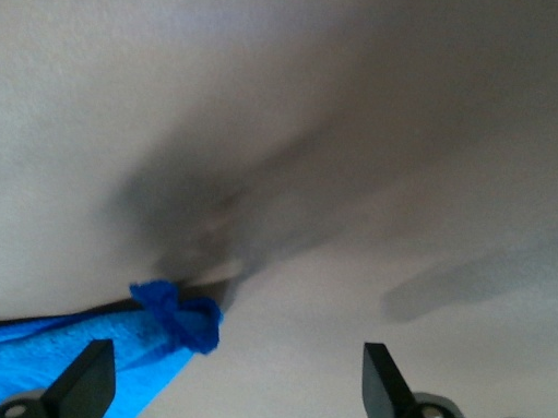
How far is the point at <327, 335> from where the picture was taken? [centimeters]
It's roughly 18.4 cm from the lens.
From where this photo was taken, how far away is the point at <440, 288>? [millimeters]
It's roughly 153 mm from the lens.
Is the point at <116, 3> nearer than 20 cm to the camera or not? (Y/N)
Y
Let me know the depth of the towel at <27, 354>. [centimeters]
The depth is 20.8 cm.
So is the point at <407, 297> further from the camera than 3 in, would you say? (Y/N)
Y
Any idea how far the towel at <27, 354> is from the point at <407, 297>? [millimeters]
Estimated: 184 mm.
